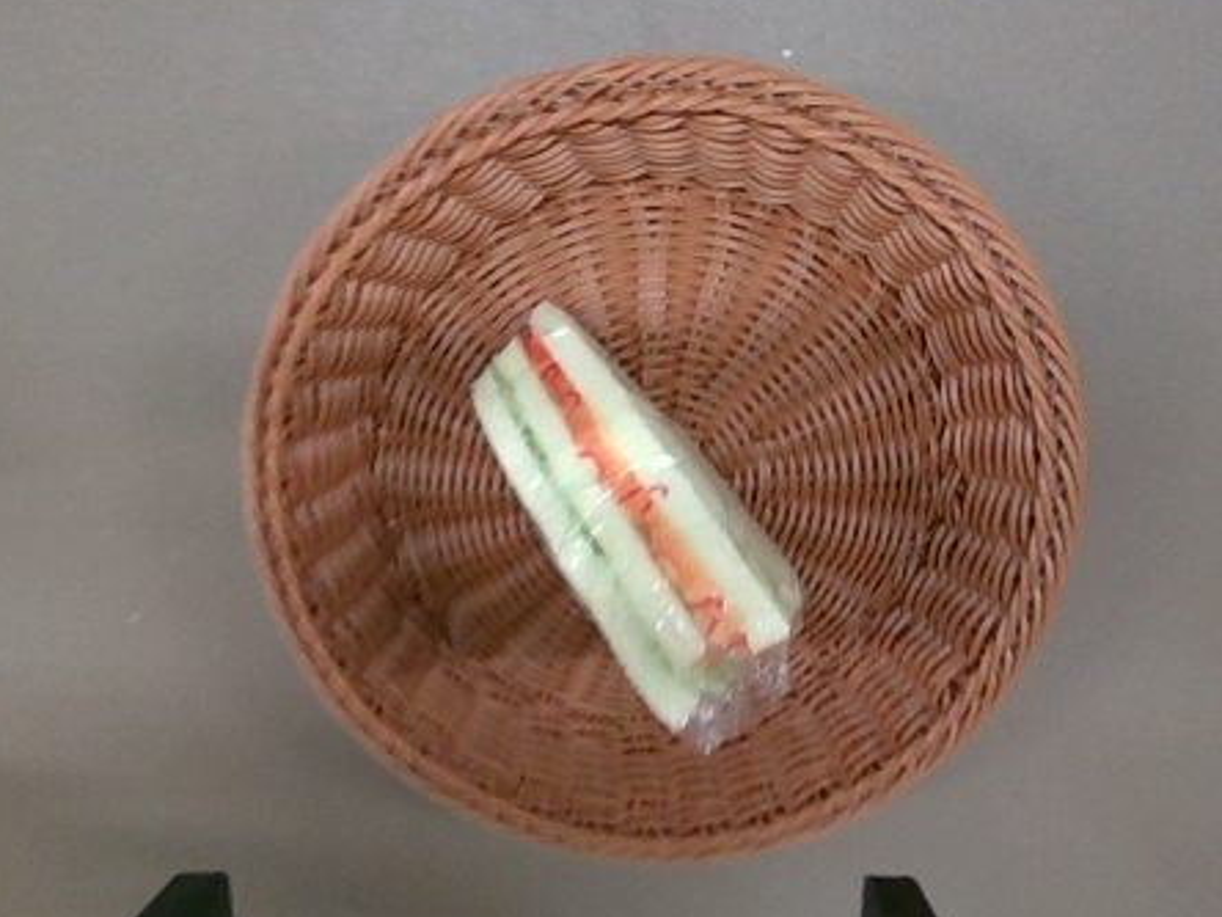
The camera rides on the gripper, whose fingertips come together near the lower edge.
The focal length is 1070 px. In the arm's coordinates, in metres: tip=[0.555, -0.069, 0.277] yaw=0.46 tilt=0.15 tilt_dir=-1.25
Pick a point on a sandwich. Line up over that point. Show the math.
Sandwich: pixel (634, 532)
Where the gripper would land: (604, 533)
Offset right in the image ≈ 0.009 m
Offset up in the image ≈ 0.001 m
Image right, in the arm's axes = (cos(yaw), sin(yaw)) = (cos(0.46), sin(0.46)) = (0.896, 0.444)
Image up, in the arm's axes = (-sin(yaw), cos(yaw)) = (-0.444, 0.896)
Move = offset right × image right + offset up × image up = 0.009 × (0.896, 0.444) + 0.001 × (-0.444, 0.896) = (0.008, 0.005) m
Goal = tip + move = (0.555, -0.069) + (0.008, 0.005) = (0.563, -0.064) m
Distance to move = √(0.008² + 0.005²) = 0.009 m
Lined up to begin with (within 0.02 m)? 0.009 < 0.02, so yes
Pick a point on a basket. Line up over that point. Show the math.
Basket: pixel (381, 618)
Where the gripper would land: (604, 533)
Offset right in the image ≈ -0.092 m
Offset up in the image ≈ -0.055 m
Image right, in the arm's axes = (cos(yaw), sin(yaw)) = (cos(0.46), sin(0.46)) = (0.896, 0.444)
Image up, in the arm's axes = (-sin(yaw), cos(yaw)) = (-0.444, 0.896)
Move = offset right × image right + offset up × image up = -0.092 × (0.896, 0.444) + (-0.055) × (-0.444, 0.896) = (-0.058, -0.090) m
Goal = tip + move = (0.555, -0.069) + (-0.058, -0.090) = (0.497, -0.159) m
Distance to move = √((-0.058)² + (-0.090)²) = 0.107 m
Lined up to begin with (within 0.02 m)? 0.107 ≥ 0.02, so no
